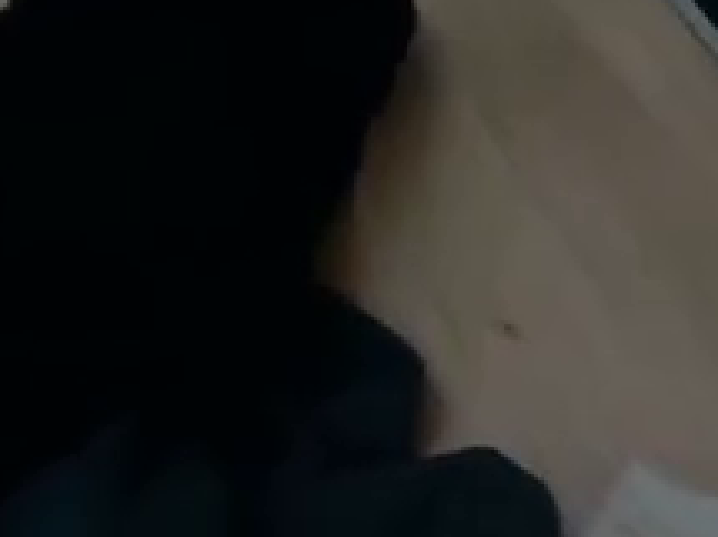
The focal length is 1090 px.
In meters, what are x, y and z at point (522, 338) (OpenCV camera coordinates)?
(0.047, 0.020, 0.307)

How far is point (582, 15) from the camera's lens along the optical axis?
36.8 centimetres

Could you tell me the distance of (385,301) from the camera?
0.322 meters

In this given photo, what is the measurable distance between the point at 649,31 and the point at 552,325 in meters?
0.116

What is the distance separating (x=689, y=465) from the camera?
10.87 inches

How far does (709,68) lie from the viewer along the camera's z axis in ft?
1.137

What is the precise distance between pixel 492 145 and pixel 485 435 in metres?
0.099

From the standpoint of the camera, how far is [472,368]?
30.5 centimetres

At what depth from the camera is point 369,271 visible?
32.9 centimetres

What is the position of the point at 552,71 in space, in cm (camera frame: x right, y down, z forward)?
(6.4, -6.4, 35.7)

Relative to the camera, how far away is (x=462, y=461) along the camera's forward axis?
10.42 inches

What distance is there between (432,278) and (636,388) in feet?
0.228

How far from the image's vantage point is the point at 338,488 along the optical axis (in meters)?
0.267

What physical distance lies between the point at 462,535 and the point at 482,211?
0.373 ft

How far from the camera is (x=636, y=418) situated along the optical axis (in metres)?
0.287

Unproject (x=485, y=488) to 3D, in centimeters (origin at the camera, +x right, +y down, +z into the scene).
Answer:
(3.1, 5.3, 25.9)

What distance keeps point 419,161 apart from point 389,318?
0.184 ft
